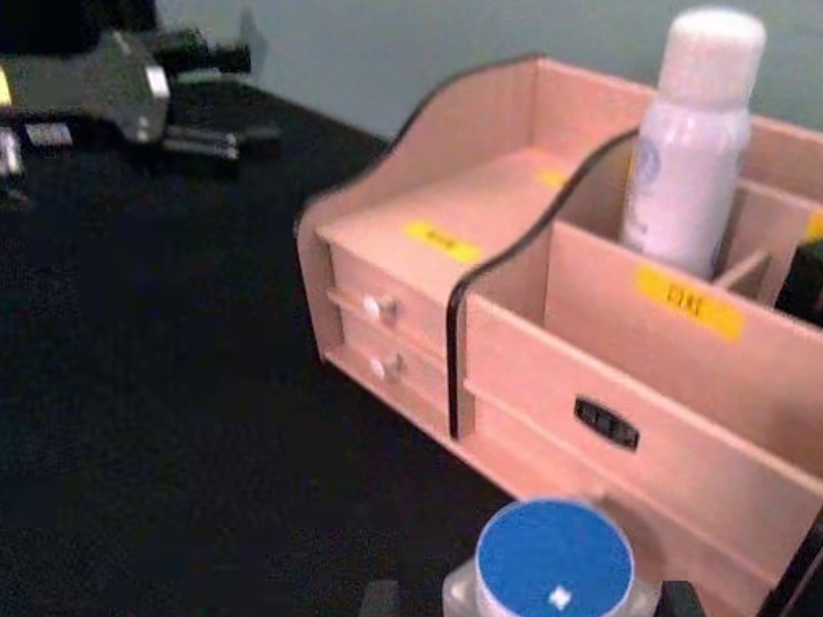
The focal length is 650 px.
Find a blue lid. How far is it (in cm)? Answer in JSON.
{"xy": [553, 561], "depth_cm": 21.8}
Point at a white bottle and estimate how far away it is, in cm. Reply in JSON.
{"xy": [693, 141], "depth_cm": 25.1}
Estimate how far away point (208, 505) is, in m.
0.304
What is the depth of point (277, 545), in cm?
28.8
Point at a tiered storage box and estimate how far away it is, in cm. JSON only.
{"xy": [520, 413], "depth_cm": 28.8}
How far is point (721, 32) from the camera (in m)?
0.231
